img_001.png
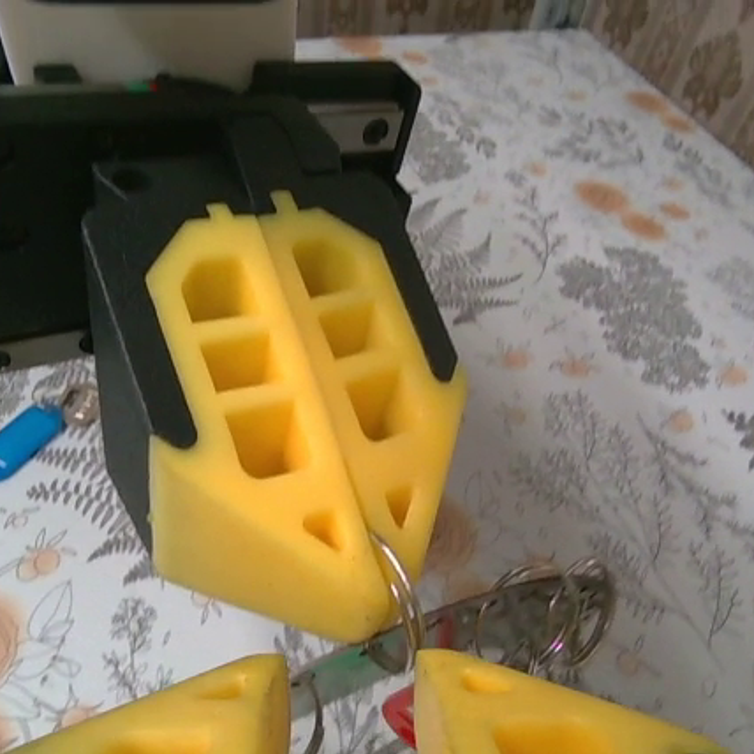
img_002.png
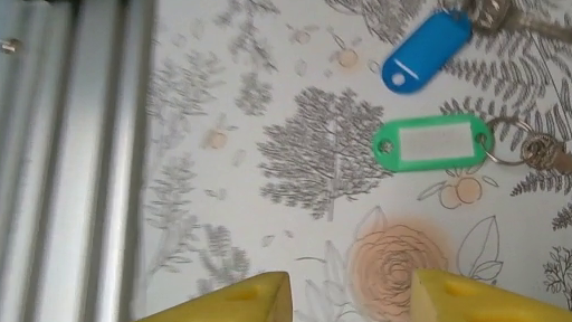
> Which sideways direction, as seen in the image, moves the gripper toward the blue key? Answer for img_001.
Left
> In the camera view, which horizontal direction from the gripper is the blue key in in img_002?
Right
